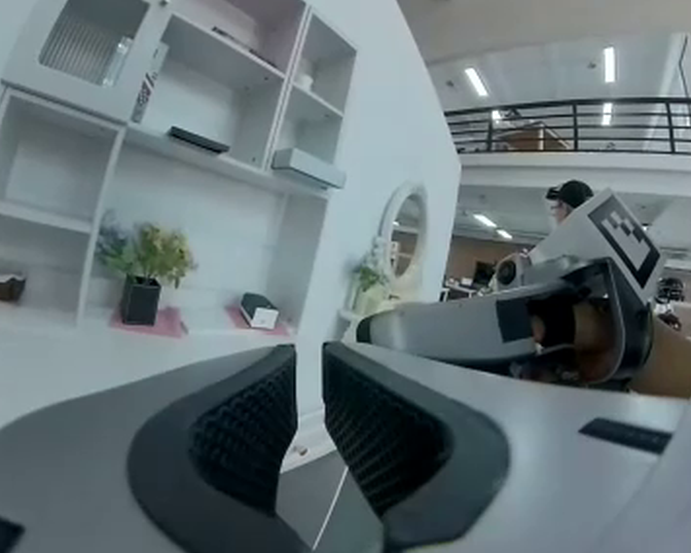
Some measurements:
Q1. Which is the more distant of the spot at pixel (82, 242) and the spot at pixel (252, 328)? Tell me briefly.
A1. the spot at pixel (252, 328)

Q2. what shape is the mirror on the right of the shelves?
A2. the mirror is oval.

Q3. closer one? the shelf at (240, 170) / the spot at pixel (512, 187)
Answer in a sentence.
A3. It looks like the shelf at (240, 170) is nearer.

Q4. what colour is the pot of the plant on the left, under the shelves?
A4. black

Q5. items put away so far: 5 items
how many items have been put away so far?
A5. 5 items

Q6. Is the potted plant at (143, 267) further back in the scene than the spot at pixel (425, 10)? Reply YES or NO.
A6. NO

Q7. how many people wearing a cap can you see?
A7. there's one person wearing a cap.

